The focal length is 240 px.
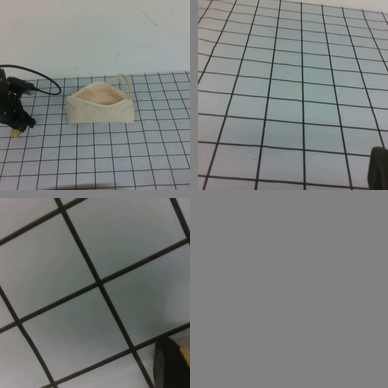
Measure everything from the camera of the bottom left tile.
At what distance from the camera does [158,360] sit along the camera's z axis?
0.11 metres

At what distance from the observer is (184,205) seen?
0.14 meters

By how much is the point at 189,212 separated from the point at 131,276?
49mm

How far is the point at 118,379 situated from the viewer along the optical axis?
0.16 metres

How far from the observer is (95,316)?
15.5cm

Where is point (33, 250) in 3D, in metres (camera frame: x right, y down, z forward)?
(-0.038, -0.027, 0.151)

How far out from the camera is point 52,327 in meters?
0.16

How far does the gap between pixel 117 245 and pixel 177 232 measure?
0.117ft

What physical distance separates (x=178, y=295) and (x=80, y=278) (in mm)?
62

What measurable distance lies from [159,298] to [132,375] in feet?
0.18

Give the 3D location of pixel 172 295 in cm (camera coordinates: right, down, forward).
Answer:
(4.8, 0.1, 14.7)

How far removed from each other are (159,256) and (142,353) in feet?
0.21

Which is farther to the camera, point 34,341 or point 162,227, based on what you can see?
point 34,341

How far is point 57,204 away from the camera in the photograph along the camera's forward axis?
0.15 meters

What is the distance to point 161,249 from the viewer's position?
0.471 feet

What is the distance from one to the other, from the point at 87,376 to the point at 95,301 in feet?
0.17

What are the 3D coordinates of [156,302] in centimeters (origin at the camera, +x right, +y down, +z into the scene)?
(3.9, 0.6, 14.9)

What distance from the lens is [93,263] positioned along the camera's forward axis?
149 mm

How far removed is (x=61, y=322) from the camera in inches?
6.20
